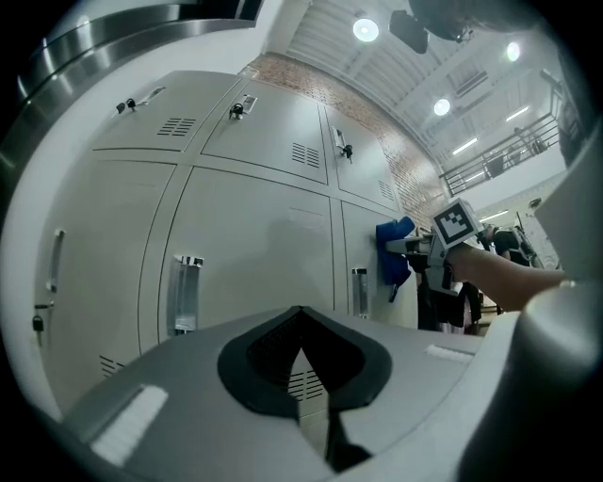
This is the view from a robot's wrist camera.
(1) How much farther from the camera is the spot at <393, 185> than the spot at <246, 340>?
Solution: 39.1 cm
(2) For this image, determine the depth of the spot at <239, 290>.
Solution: 17.8 cm
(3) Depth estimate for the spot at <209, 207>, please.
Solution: 18.8 cm
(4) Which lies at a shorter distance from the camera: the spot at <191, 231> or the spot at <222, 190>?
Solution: the spot at <191, 231>
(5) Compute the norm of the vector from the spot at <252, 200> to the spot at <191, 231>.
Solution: 10.3 cm
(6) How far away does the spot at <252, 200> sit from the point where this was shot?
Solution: 21.9 cm
